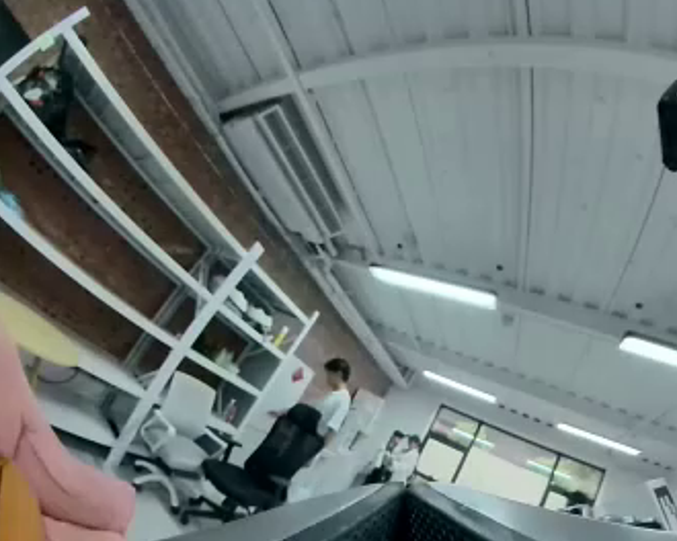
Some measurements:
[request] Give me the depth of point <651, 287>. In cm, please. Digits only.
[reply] 160.4
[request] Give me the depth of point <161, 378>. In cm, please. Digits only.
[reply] 217.1
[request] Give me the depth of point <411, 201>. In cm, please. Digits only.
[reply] 265.4
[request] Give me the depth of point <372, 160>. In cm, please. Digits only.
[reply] 256.2
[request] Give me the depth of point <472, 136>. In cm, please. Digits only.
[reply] 185.6
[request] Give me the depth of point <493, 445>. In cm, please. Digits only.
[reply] 504.6
